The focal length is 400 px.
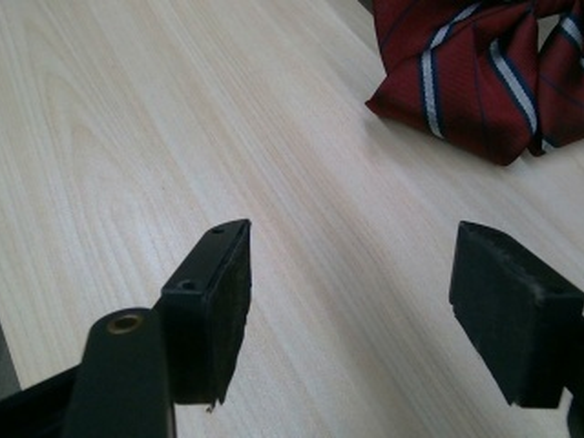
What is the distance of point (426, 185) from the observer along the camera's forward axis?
17.0cm

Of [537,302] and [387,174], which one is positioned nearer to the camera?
[537,302]

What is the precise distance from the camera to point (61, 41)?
234 millimetres

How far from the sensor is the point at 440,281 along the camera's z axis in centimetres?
15.7

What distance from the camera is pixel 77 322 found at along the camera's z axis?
0.596 ft

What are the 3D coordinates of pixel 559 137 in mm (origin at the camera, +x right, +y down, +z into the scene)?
(108, -33, 153)

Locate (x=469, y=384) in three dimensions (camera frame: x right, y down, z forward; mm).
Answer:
(67, 62, 145)

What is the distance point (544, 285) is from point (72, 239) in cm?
19.6

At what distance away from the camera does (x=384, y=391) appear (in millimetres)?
150

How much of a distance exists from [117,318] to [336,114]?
0.475ft

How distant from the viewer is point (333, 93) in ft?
0.62

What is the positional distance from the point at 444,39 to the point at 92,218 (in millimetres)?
177

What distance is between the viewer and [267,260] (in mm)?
173

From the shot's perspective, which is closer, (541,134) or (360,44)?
(541,134)

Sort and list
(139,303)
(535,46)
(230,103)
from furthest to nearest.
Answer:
1. (230,103)
2. (139,303)
3. (535,46)

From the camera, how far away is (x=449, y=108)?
0.498ft

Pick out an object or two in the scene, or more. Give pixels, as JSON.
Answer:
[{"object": "striped red bow tie", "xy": [531, 68]}]

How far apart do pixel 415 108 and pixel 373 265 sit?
0.07m
